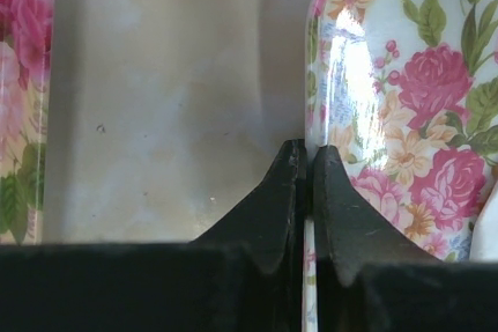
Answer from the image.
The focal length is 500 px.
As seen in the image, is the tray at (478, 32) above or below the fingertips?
above

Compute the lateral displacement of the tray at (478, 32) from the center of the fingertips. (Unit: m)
right: 0.054 m

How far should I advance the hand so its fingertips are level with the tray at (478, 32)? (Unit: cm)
roughly 3.6 cm

